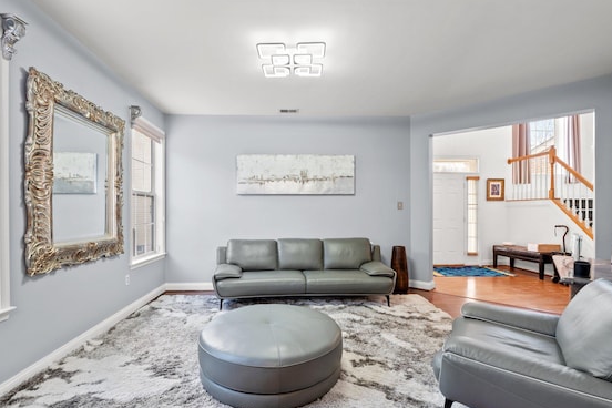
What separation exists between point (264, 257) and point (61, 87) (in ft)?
8.98

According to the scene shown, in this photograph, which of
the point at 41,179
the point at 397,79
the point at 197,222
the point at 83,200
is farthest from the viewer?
the point at 197,222

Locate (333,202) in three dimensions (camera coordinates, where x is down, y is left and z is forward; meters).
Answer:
(-0.02, -0.40, 4.55)

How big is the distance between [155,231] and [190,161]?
3.68ft

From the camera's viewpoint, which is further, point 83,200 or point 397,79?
point 397,79

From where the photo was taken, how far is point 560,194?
6.11 meters

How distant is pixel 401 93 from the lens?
12.3 ft

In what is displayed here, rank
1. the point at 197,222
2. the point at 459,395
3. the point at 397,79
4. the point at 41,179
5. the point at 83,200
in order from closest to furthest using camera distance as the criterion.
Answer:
1. the point at 459,395
2. the point at 41,179
3. the point at 83,200
4. the point at 397,79
5. the point at 197,222

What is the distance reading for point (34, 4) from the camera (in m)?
2.06

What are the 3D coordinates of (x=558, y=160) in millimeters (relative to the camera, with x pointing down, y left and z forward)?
(-844, -4890, 6109)

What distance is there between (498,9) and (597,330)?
2.13m

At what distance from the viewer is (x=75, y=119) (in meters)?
2.45

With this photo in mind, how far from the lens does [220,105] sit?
4.02 metres

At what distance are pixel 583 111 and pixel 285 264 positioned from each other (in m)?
3.86

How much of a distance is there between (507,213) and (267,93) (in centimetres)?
599

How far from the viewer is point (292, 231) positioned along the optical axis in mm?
4485

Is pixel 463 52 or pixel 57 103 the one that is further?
pixel 463 52

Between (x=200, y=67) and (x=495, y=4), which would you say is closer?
(x=495, y=4)

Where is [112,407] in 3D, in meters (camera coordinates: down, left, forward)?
(1.21, 1.15, 1.69)

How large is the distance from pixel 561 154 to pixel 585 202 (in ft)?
5.36

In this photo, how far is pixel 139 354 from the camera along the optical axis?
234cm

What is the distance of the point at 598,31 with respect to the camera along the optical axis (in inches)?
101

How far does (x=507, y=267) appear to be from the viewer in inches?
250
